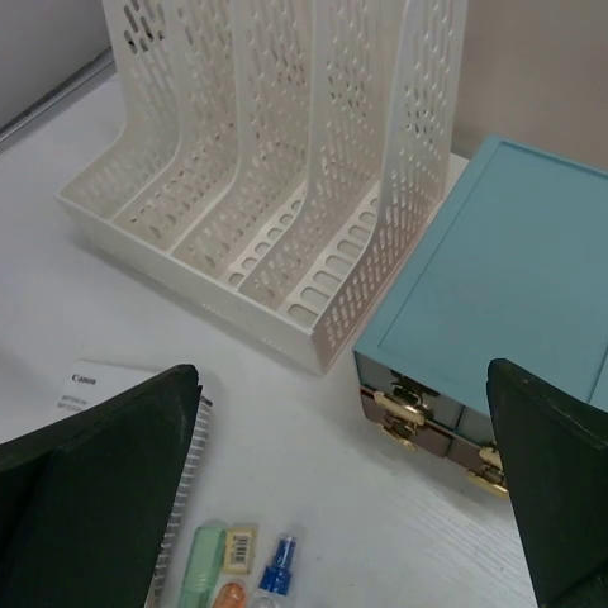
the teal box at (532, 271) from gripper fingertips (cm): 24.6
the small eraser left-right offset from the fingertips (cm; count right as positive): -9.2
the small eraser range from camera (cm): 40.4
